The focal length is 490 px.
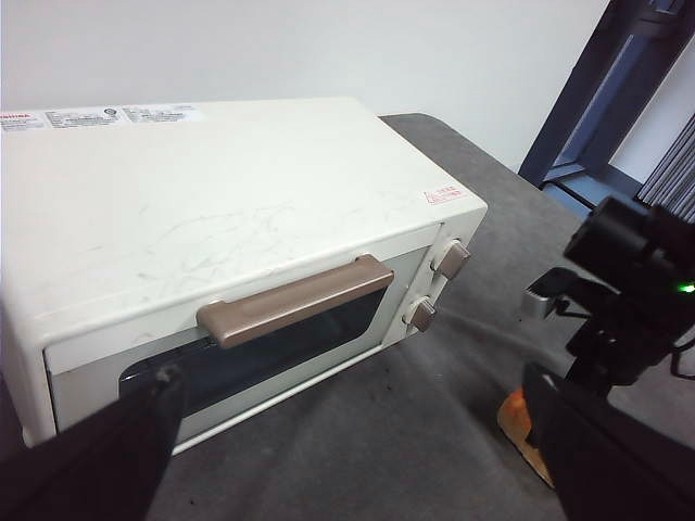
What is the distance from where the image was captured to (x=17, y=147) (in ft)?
1.030

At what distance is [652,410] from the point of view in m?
0.605

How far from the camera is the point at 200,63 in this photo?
2.242 ft

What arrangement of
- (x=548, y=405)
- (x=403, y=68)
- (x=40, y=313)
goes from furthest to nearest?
(x=403, y=68) → (x=40, y=313) → (x=548, y=405)

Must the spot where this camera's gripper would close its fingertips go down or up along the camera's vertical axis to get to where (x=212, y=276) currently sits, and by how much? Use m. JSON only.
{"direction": "up", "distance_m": 0.021}

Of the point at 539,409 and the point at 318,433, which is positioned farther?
the point at 318,433

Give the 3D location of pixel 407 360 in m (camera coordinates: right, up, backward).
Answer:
(0.058, -0.111, -0.549)

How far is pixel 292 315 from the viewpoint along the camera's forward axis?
0.294m

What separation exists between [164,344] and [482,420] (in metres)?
0.357

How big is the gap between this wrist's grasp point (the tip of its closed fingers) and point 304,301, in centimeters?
18.1

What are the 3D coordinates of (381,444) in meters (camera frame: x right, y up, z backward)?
(0.024, -0.170, -0.458)

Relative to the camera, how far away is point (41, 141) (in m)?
0.325

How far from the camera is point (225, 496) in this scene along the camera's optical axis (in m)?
0.386

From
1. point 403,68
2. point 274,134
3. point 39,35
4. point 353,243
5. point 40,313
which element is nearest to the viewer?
point 40,313

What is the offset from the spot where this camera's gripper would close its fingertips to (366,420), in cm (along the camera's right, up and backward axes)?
(0.9, -12.4, -35.0)

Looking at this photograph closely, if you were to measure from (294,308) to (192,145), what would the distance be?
16.4 cm

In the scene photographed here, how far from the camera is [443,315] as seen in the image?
0.625 meters

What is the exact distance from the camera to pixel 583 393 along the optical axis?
0.325 feet

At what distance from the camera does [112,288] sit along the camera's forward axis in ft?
0.827

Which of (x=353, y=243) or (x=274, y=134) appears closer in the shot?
(x=353, y=243)

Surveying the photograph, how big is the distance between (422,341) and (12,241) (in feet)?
1.399

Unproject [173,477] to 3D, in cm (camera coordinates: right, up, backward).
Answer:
(-14.2, -16.8, -38.6)

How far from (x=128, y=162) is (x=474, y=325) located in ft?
1.473

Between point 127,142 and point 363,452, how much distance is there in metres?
0.322

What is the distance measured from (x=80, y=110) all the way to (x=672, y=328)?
461mm

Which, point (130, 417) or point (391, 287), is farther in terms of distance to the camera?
point (391, 287)

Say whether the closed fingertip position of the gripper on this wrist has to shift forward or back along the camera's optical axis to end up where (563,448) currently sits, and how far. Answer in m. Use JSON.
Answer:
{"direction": "back", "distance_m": 0.026}
